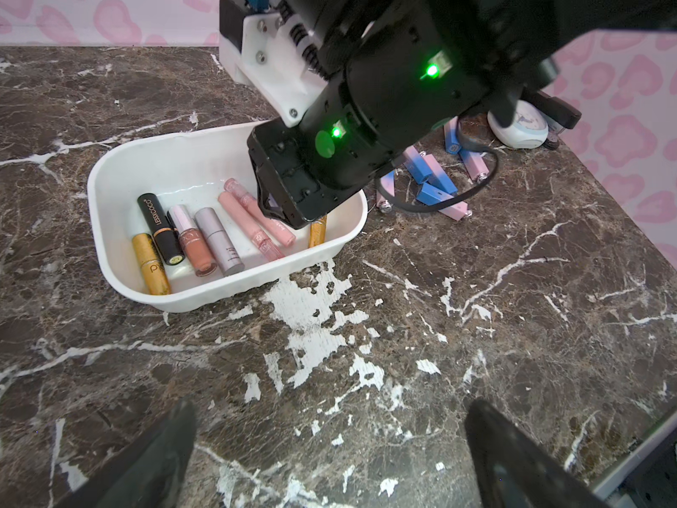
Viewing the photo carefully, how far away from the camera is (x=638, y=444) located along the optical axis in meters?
0.331

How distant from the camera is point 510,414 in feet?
1.018

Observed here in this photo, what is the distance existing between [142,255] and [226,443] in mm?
179

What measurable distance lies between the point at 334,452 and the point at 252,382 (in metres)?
0.094

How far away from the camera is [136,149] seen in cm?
27.3

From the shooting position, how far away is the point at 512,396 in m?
0.319

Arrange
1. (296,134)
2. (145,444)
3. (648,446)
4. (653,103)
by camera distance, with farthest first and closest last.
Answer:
(653,103)
(648,446)
(296,134)
(145,444)

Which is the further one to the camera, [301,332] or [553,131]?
[553,131]

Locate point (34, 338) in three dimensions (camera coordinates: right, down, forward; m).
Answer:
(-0.262, 0.068, 0.239)

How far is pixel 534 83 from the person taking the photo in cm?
10.2

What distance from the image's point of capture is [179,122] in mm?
379

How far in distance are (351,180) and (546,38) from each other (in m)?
0.114

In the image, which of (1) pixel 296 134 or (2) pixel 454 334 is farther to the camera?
(2) pixel 454 334

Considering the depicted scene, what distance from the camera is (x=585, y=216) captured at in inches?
19.59

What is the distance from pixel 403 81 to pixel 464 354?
0.965 feet

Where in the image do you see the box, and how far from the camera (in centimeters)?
[111,183], 26.6 centimeters

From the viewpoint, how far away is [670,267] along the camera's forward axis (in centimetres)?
48.7

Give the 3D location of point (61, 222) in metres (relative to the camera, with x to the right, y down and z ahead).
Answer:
(-0.285, -0.030, 0.286)
